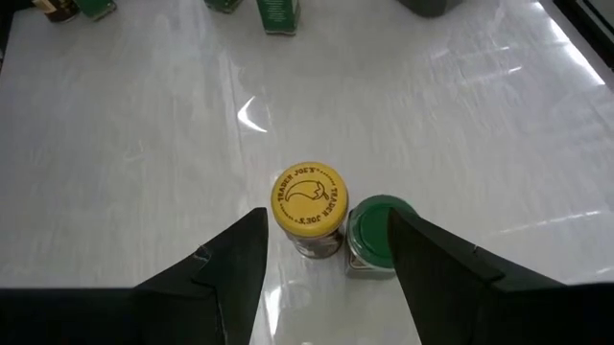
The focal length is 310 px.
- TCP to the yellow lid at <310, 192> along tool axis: 8.4 cm
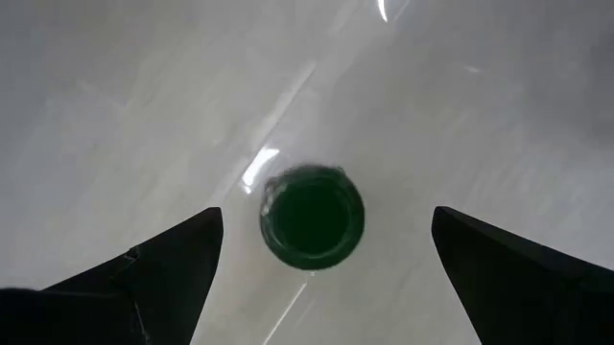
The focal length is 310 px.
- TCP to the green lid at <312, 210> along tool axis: 1.8 cm
